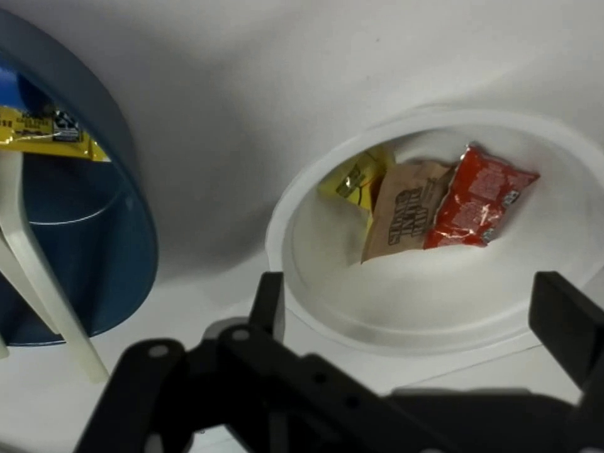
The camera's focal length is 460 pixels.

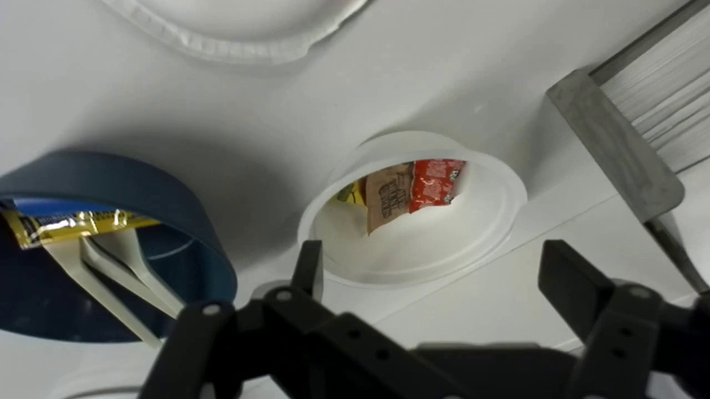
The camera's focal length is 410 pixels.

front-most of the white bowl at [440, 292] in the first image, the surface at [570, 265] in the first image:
the surface at [570, 265] in the first image
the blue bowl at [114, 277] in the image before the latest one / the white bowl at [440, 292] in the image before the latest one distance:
17.4cm
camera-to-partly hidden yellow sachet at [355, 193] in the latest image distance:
29.3cm
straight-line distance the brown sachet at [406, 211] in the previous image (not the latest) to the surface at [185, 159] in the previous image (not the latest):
11.5cm
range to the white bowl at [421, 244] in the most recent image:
34.0cm
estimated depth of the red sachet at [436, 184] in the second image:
30.2cm
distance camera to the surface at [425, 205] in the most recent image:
32.1cm
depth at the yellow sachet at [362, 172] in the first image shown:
21.7cm
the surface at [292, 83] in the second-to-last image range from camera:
20.5cm
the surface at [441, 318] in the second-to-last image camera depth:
25.5cm
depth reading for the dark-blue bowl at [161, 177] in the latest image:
26.3cm
